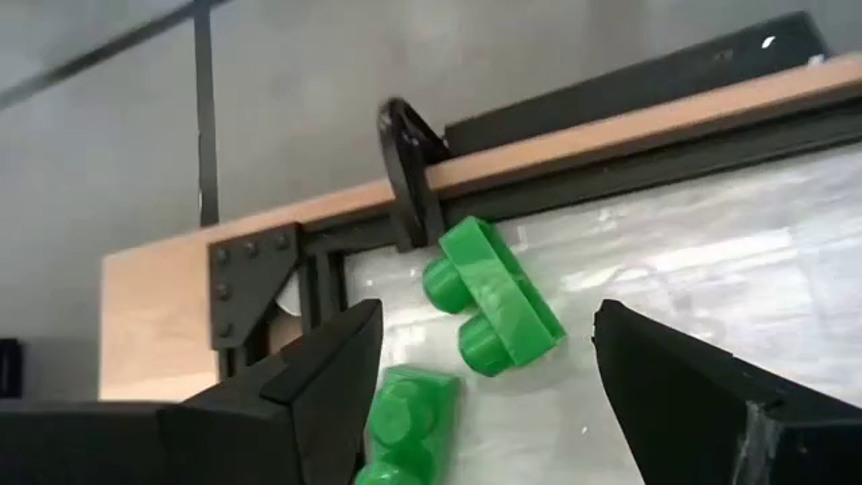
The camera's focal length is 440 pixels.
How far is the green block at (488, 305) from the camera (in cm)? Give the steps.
Real size ≈ 6.5 cm
Endpoints: (442, 239), (527, 362)
Size in the image = √((527 − 442)² + (362 − 239)²) = 150 px
Distance = focal length × real size ÷ size in the image = 440 × 6.5 ÷ 150 = 19.1 cm
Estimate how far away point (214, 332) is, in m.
0.242
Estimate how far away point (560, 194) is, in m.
0.209
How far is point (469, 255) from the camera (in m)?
0.197
